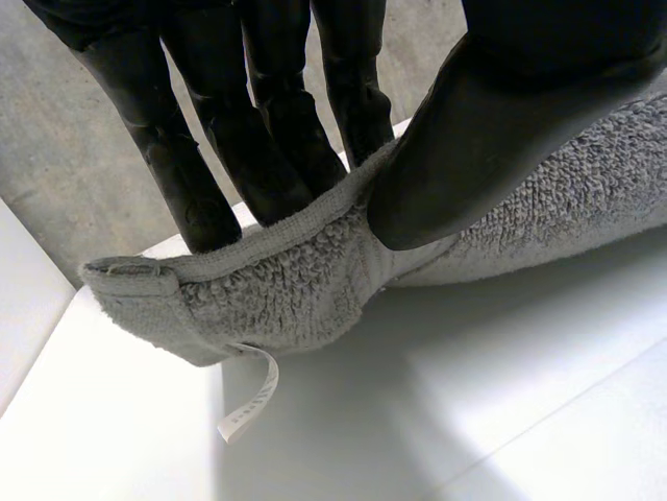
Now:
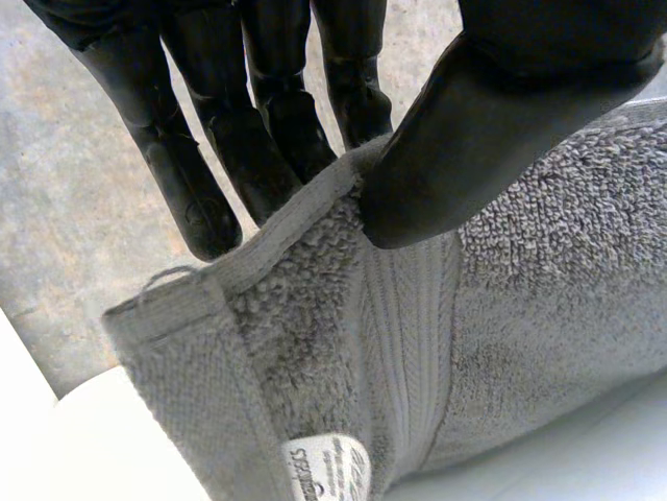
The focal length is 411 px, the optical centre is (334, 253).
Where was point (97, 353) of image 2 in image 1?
[110, 242]
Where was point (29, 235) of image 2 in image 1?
[10, 103]
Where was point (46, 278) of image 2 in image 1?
[39, 155]
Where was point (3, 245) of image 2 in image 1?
out of view
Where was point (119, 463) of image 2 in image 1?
[138, 342]
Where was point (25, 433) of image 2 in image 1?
[41, 319]
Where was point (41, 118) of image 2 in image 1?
out of view
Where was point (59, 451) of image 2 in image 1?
[77, 335]
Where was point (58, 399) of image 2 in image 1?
[77, 291]
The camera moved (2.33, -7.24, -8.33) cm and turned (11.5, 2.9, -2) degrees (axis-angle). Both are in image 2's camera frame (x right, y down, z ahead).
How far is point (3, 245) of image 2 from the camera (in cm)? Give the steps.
Match in image 1: out of view, so can't triangulate
Depth by eye: about 58.3 cm
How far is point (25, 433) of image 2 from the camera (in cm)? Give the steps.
Match in image 1: (41, 319)
Lens distortion: small
Without the rotation = (41, 319) rotated by (-11.5, -2.9, 2) degrees = (-13, 400)
Shift in x = -13 - 25 = -38 px
Pixels from centre = -13 - 334 = -347 px
Depth = (focal length * move right - pixels from centre * move ahead) / shift = (411 * 2.33 - (-347) * (-8.33)) / (-38) = (957.63 - 2890.51) / (-38) = -1932.88 / (-38) = 50.9 cm
